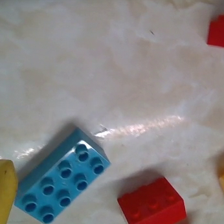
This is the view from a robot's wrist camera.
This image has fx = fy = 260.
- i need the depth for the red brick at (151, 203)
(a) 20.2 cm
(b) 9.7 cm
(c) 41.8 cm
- (a) 20.2 cm
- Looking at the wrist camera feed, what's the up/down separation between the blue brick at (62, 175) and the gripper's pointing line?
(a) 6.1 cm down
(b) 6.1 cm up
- (a) 6.1 cm down
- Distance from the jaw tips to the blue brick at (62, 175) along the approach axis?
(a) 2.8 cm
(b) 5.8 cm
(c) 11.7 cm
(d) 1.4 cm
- (b) 5.8 cm
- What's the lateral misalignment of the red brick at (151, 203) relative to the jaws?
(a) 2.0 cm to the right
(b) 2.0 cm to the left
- (a) 2.0 cm to the right
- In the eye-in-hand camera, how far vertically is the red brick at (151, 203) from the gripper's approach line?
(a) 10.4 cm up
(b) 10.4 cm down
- (b) 10.4 cm down
